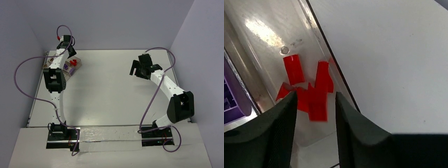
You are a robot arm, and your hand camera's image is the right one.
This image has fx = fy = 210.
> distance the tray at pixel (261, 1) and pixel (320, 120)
~13.8 cm
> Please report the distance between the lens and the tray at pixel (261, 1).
~20.3 cm
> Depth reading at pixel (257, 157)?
~6.8 cm
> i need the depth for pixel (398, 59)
~24.1 cm
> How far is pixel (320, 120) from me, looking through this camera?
~21.3 cm
